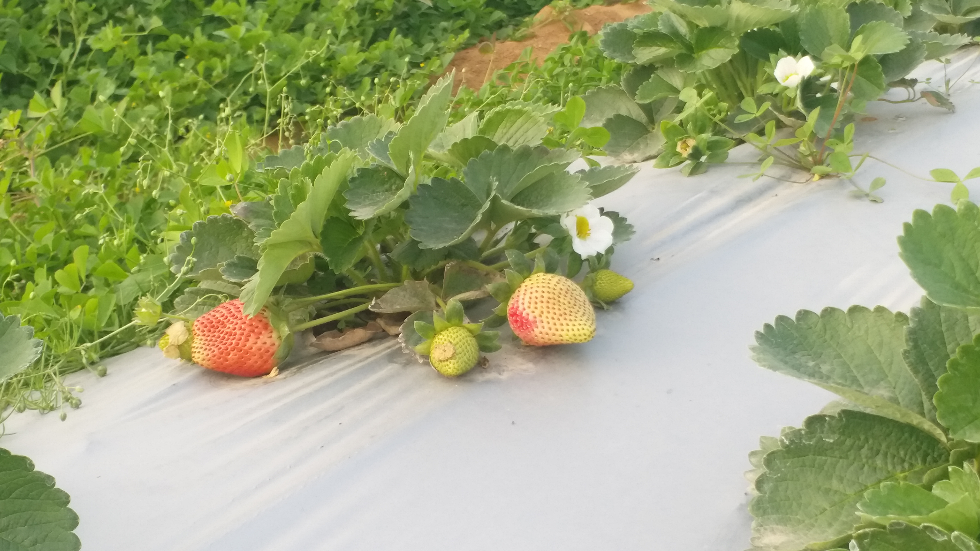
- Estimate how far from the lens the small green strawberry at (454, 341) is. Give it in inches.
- About 16 inches.
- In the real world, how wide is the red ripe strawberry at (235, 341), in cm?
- About 3 centimetres.
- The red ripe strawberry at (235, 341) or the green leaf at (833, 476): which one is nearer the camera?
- The green leaf.
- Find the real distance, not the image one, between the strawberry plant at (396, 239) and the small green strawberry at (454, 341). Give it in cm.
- About 8 centimetres.
